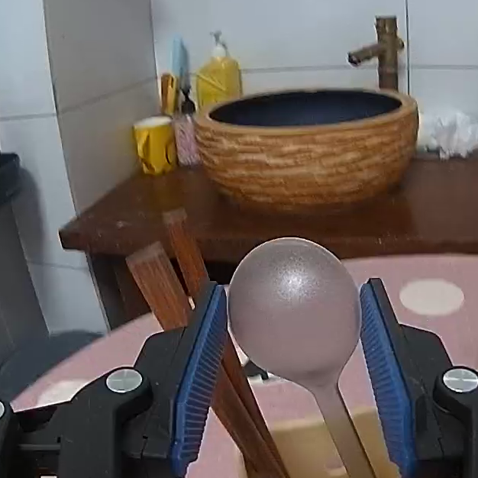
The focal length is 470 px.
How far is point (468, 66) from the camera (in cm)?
96.9
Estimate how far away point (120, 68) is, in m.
0.92
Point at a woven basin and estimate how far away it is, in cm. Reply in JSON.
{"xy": [307, 148], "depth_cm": 63.3}
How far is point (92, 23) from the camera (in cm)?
80.0
